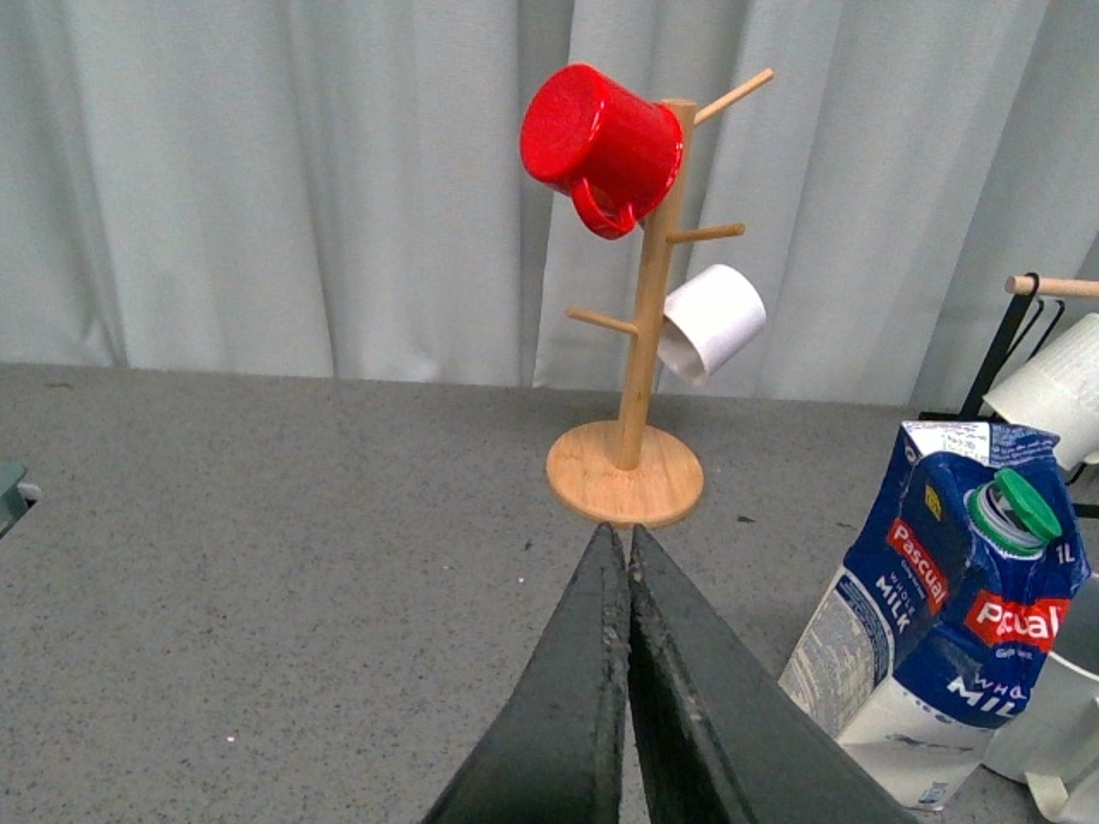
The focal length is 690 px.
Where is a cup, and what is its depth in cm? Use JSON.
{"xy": [601, 145], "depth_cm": 36.8}
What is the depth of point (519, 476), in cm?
56.9
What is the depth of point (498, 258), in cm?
61.4
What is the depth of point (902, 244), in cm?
61.2
